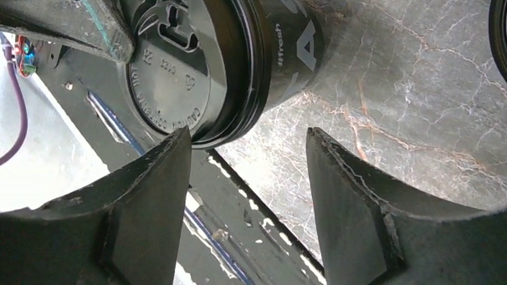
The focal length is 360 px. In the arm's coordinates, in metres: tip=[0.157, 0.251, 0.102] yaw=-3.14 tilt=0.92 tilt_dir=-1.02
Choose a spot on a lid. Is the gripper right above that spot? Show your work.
Lid: at (175, 68)
Where the gripper would land: (254, 132)
Gap right in the picture ≈ -0.029 m
Gap up in the picture ≈ 0.027 m
Picture right, in the arm's axes = (cos(yaw), sin(yaw)) = (cos(-3.14), sin(-3.14)) = (-1.000, -0.002)
Picture up, in the arm's axes = (-sin(yaw), cos(yaw)) = (0.002, -1.000)
Move = gap right * picture right + gap up * picture up = -0.029 * (-1.000, -0.002) + 0.027 * (0.002, -1.000) = (0.029, -0.027) m
Goal = tip + move = (0.157, 0.251) + (0.029, -0.027) = (0.186, 0.224) m
Length of the move = sqrt(0.029^2 + (-0.027)^2) = 0.040 m
Lined up (within 0.02 m)? 0.040 >= 0.02, so no
